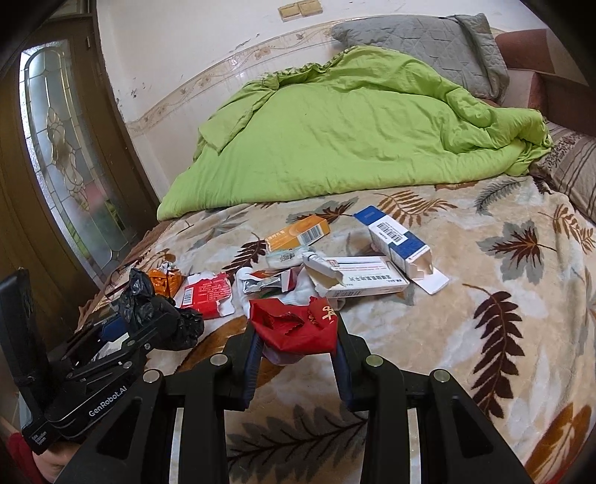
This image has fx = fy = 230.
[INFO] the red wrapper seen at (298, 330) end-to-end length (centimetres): 4
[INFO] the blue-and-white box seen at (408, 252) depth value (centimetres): 22
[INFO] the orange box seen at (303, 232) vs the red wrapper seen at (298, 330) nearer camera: red wrapper
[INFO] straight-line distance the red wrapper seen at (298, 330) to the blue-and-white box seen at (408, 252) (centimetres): 18
